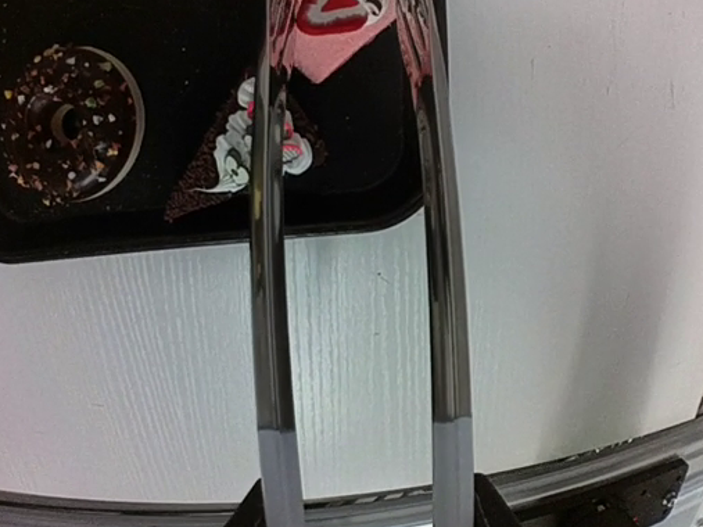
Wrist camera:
1. Measure the surface at x=688, y=88 to the surface at x=122, y=28, straight line. Use inches. Return JSON.
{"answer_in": 12.5}
2. I'd like the distance from the camera to the surface at x=639, y=379. Use inches. Return JSON.
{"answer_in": 11.3}
3. Distance of the surface at x=56, y=232 from the lens, in inches? Return JSON.
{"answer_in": 7.7}
4. Between the surface at x=548, y=164 and the surface at x=515, y=415, how much farther out is the latter, in inches? Return JSON.
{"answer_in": 1.7}
5. I'd like to know the distance between the surface at x=56, y=232 and the surface at x=515, y=415. Use inches. Return JSON.
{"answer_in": 10.9}
6. Straight-line distance, the surface at x=548, y=164 to the surface at x=639, y=379, in inches? Return JSON.
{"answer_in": 6.9}
